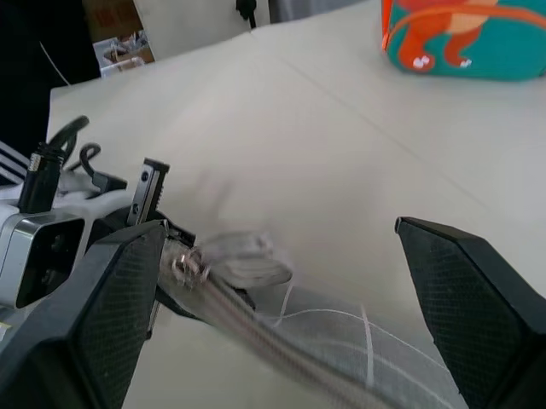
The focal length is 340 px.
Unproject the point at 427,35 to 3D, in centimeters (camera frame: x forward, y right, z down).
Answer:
(44.4, 21.0, -22.4)

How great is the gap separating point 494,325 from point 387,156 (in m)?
0.328

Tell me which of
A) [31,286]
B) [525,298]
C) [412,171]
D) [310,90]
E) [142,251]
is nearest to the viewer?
[525,298]

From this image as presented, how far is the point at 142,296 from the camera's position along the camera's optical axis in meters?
0.083

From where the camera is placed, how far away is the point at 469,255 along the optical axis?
7.0 cm

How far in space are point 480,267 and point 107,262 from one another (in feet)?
0.248

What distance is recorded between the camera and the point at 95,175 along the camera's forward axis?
24.5cm

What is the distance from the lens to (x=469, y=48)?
1.423 feet

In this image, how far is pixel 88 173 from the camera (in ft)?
0.821

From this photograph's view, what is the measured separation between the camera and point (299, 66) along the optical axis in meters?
0.574

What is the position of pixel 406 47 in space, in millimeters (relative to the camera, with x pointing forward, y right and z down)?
(460, 188, -215)

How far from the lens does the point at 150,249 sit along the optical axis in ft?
0.299

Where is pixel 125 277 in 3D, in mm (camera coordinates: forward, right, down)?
(73, -31, 16)

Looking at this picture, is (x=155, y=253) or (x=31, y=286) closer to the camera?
(x=155, y=253)

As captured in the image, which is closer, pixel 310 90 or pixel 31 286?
pixel 31 286

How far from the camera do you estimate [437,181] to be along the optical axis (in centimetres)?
32.8

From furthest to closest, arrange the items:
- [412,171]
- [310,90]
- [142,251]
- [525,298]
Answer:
[310,90]
[412,171]
[142,251]
[525,298]

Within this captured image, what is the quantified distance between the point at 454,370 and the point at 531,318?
2.5cm

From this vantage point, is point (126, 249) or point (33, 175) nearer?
point (126, 249)

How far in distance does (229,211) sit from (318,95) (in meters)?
0.249

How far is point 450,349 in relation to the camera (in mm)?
76

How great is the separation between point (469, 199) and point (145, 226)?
0.302 meters

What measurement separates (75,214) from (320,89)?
1.329 feet
